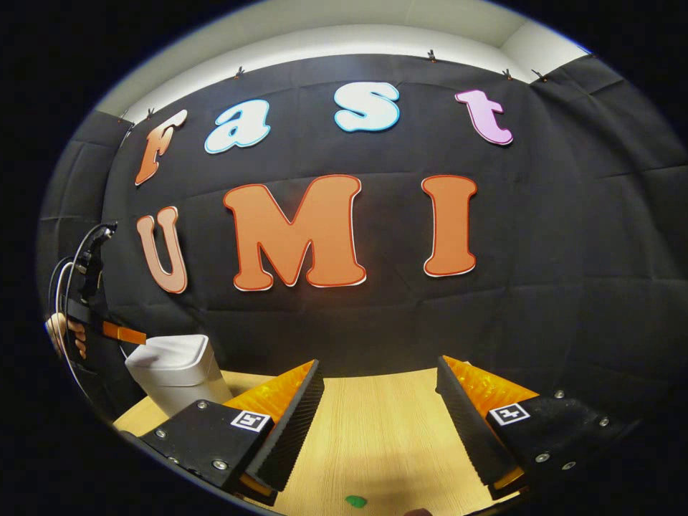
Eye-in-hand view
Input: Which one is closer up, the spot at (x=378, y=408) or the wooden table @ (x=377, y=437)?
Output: the wooden table @ (x=377, y=437)
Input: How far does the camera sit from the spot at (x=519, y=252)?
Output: ~53.5 cm
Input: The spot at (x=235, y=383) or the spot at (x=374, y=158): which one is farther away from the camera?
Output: the spot at (x=235, y=383)
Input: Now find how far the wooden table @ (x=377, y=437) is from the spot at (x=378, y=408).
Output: ~12.2 cm
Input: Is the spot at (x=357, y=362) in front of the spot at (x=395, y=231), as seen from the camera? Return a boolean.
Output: false
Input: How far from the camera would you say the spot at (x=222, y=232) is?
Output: ~57.8 cm
